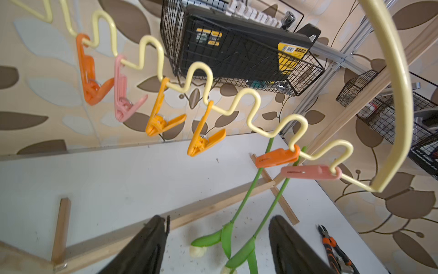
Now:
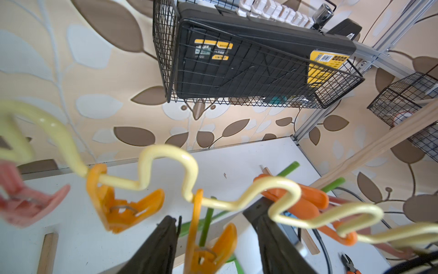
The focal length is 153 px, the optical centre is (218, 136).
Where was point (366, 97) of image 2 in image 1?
[337, 93]
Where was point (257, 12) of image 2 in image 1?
[239, 14]
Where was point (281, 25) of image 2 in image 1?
[257, 23]
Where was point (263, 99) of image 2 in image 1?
[246, 82]
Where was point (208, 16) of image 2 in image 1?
[205, 13]
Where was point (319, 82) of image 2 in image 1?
[288, 70]
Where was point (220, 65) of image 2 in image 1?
[213, 49]
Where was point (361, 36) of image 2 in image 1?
[329, 41]
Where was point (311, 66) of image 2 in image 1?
[279, 55]
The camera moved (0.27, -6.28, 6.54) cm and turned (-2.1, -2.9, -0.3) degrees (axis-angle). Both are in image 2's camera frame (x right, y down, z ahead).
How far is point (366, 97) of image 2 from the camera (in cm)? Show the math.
In image 1: (337, 93)
Lens distortion: small
With the camera's turn undone = (337, 93) rotated by (2.1, 2.9, 0.3) degrees = (352, 86)
Disparity in x = 352 - 366 = -14 px
Pixels from centre = 352 - 218 = 134 px
Depth = (focal length · move right - pixels from centre · move ahead) / disparity = (153 · 0.27 - 134 · 6.54) / (-14) = (41.31 - 876.36) / (-14) = -835.05 / (-14) = 59.6 cm
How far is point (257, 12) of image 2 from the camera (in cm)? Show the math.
In image 1: (239, 14)
Lens distortion: small, but non-square pixels can throw off triangulation
Estimated depth ≈ 17.4 cm
